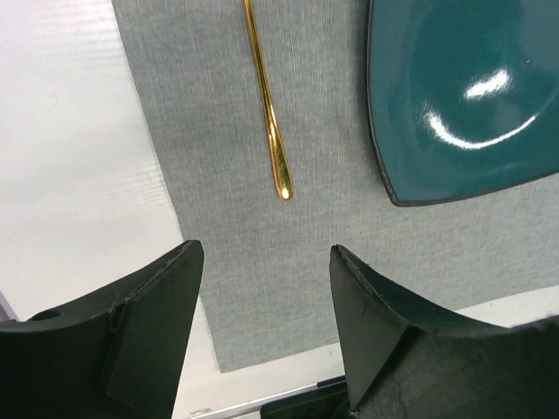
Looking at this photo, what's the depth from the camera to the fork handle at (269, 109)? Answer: 22.4 centimeters
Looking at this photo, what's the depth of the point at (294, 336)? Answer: 31.4 centimeters
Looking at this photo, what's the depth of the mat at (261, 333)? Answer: 30.6 centimeters
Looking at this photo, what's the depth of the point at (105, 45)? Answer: 19.3 centimeters
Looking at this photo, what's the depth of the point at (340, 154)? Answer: 24.5 centimeters
